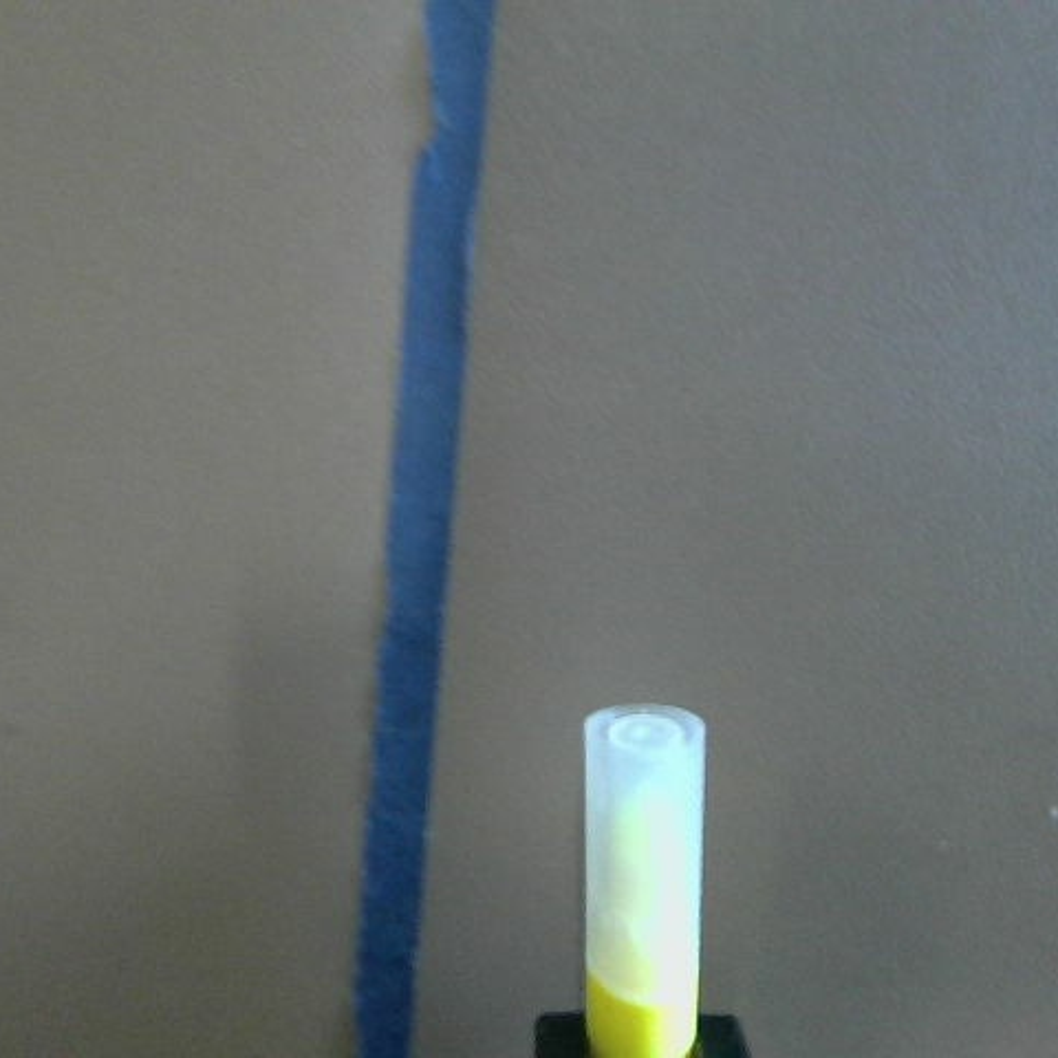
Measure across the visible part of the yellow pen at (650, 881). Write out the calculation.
Physical size ~ 1.5 cm
Edges: (587, 881), (699, 881)
Size in pixels = 699 - 587 = 112 px
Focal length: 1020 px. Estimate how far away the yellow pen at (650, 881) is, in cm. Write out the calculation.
Depth = focal length * physical size / size in pixels = 1020 * 1.5 / 112 = 13.7 cm
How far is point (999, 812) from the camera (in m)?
0.161
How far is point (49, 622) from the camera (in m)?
0.160
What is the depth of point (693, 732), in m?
0.157
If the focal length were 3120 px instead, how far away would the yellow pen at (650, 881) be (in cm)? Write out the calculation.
Depth = focal length * physical size / size in pixels = 3120 * 1.5 / 112 = 41.8 cm
